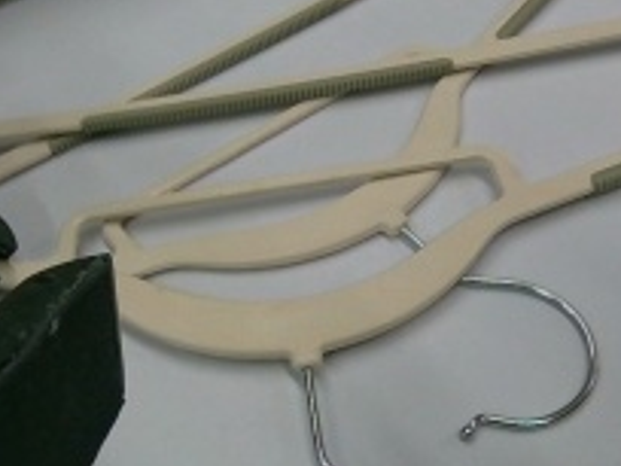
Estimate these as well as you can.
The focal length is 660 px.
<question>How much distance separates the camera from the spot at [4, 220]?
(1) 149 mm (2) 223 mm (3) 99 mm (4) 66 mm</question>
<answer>(2) 223 mm</answer>
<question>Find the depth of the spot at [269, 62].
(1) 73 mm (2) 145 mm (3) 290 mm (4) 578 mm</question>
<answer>(3) 290 mm</answer>
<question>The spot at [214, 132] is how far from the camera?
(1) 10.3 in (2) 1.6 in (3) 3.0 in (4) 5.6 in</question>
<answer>(1) 10.3 in</answer>
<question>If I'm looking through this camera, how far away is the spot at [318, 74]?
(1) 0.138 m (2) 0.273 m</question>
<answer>(2) 0.273 m</answer>
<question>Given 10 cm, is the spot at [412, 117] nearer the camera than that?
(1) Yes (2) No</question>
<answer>(2) No</answer>
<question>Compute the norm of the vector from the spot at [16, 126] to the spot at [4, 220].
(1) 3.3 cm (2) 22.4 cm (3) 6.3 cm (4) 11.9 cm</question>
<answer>(3) 6.3 cm</answer>
